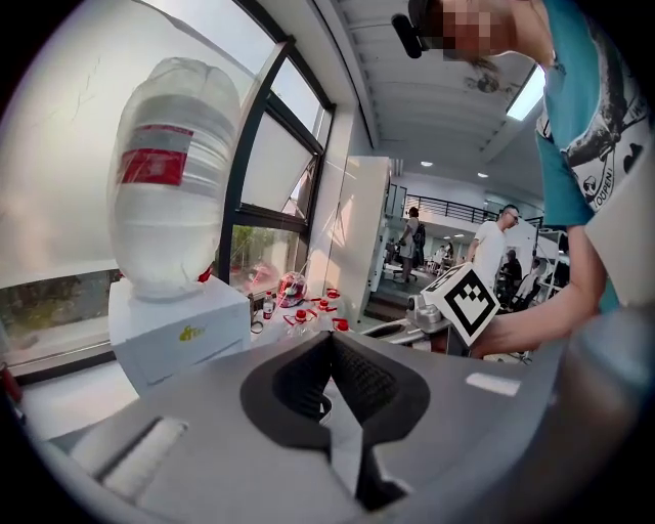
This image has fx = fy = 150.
Input: Find the depth of the spot at pixel (x=433, y=337). Answer in m.
Output: 0.13
Input: What is the direct line distance between the spot at pixel (x=399, y=182) and the spot at pixel (x=433, y=337), in m?
Output: 6.77
Input: Tell me how far into the scene the spot at pixel (x=358, y=230) sits, measured from the camera. Answer in m.
Output: 1.40
Input: how far away is the spot at pixel (x=304, y=267) from the camera in this shot
Answer in m.
Output: 1.60
Input: How far from the camera would you say the spot at pixel (x=397, y=356) is, in m?
Output: 0.06
Input: The spot at pixel (x=308, y=241) — depth, in m?
Output: 1.57
Input: i need the depth for the spot at pixel (x=297, y=251)
Answer in m.
Output: 1.61
Input: Check whether the distance from the camera to the spot at pixel (x=399, y=182) is below 9.8 meters. Answer yes or no.
Output: yes
